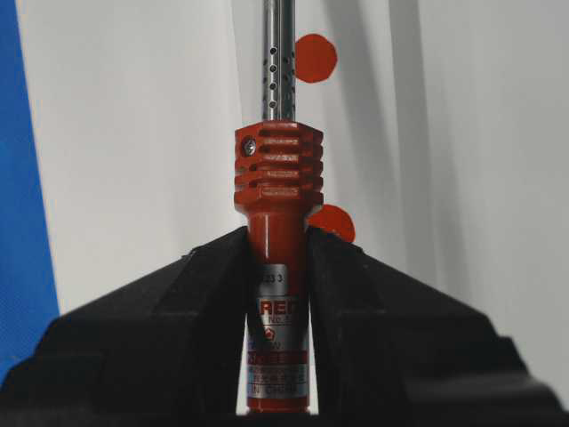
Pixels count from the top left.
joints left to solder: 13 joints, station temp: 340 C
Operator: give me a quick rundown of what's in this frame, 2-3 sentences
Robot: Black gripper fingers are around the handle of a red soldering iron, with its perforated metal tube pointing toward the top of the frame. Behind it is a mostly white surface with red round spots. There's a blue area along the left edge.
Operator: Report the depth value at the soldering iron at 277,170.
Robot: Roughly 146 millimeters from the viewpoint.
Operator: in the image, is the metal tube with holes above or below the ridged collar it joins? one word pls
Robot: Above
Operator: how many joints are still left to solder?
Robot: There are 13 joints left to solder.
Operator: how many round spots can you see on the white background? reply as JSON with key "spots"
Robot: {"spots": 2}
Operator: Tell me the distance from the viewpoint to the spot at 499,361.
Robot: Roughly 72 millimeters.
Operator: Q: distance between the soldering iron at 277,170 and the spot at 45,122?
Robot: About 132 millimeters, straight-line.
